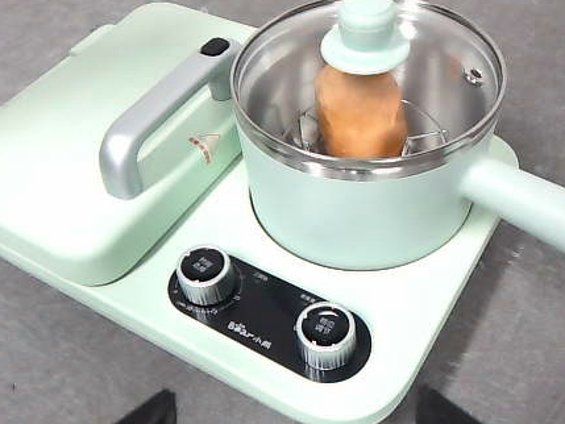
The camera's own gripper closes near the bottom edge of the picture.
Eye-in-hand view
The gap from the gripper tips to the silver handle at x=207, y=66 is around 32 centimeters.
